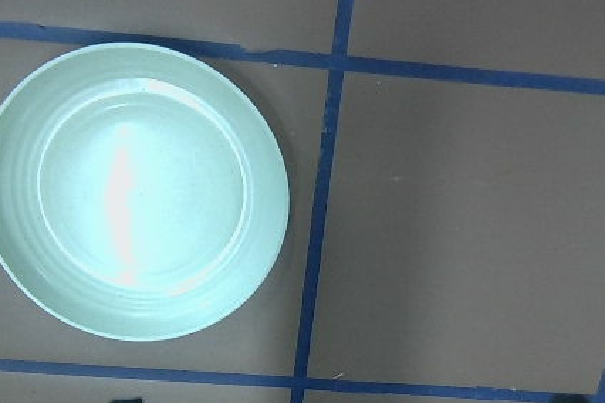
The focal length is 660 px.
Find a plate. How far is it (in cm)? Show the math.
Location: (135, 189)
Edge pixels: (67, 322), (198, 61)
Apparent size = sqrt((198 - 67)^2 + (322 - 61)^2) = 292 px
True size: about 19.7 cm
Distance = focal length * true size / apparent size = 660 * 19.7 / 292 = 44.5 cm
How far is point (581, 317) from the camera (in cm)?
49.9
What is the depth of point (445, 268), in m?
0.482
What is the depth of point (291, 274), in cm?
47.8
